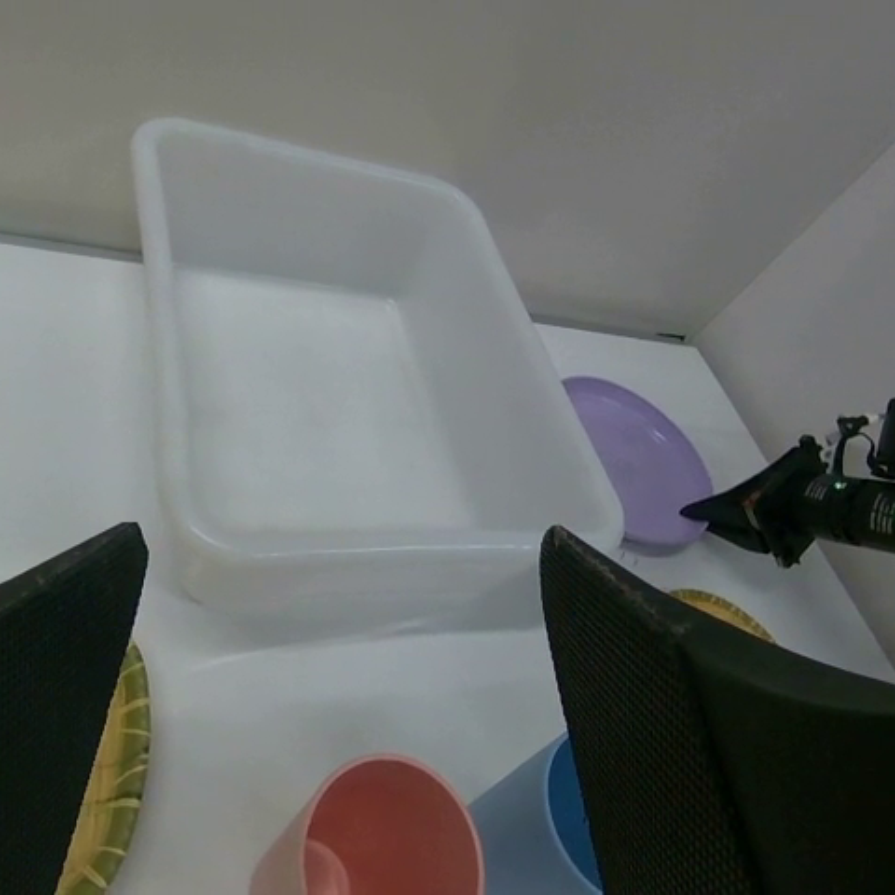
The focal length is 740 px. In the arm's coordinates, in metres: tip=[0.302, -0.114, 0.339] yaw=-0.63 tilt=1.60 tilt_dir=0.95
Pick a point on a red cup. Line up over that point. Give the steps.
Red cup: pixel (386, 828)
Spot straight below the gripper: (119, 850)
Gap right in the image: about 0.124 m
Gap up in the image: about 0.014 m
Image right, in the arm's axes = (cos(yaw), sin(yaw)) = (cos(-0.63), sin(-0.63)) = (0.808, -0.589)
Image up, in the arm's axes = (-sin(yaw), cos(yaw)) = (0.589, 0.808)
Move = gap right * image right + gap up * image up = 0.124 * (0.808, -0.589) + 0.014 * (0.589, 0.808) = (0.108, -0.062) m
Target = tip + move = (0.302, -0.114) + (0.108, -0.062) = (0.410, -0.176) m
Length of the move = sqrt(0.108^2 + (-0.062)^2) = 0.125 m
Lined up before the move (within 0.02 m)? 0.125 >= 0.02, so no
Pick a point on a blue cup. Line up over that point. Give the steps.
Blue cup: pixel (530, 819)
Spot straight below the gripper: (119, 850)
Gap right in the image: about 0.185 m
Gap up in the image: about 0.016 m
Image right, in the arm's axes = (cos(yaw), sin(yaw)) = (cos(-0.63), sin(-0.63)) = (0.808, -0.589)
Image up, in the arm's axes = (-sin(yaw), cos(yaw)) = (0.589, 0.808)
Move = gap right * image right + gap up * image up = 0.185 * (0.808, -0.589) + 0.016 * (0.589, 0.808) = (0.159, -0.096) m
Target = tip + move = (0.302, -0.114) + (0.159, -0.096) = (0.461, -0.210) m
Length of the move = sqrt(0.159^2 + (-0.096)^2) = 0.186 m
Lined up before the move (within 0.02 m)? 0.186 >= 0.02, so no
